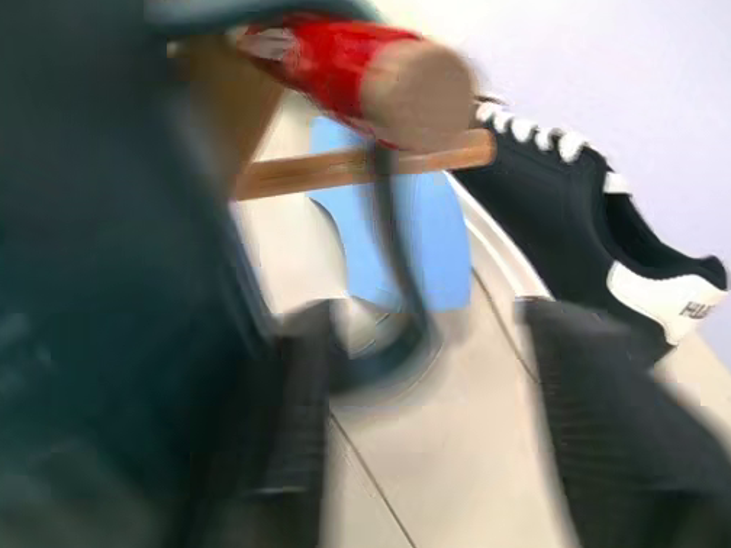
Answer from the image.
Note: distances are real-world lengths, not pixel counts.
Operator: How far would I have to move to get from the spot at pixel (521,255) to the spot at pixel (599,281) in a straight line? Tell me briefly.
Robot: I'd say 0.060 m.
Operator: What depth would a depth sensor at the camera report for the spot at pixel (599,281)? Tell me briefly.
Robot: It's about 0.333 m away.
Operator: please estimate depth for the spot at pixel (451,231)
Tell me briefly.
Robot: I'd say 0.365 m.
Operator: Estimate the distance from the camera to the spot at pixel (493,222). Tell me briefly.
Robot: The camera is 0.380 m from the spot at pixel (493,222).
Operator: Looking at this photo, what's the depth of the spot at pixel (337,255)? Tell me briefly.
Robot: Its depth is about 0.340 m.
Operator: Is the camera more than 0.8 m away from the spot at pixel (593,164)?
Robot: no
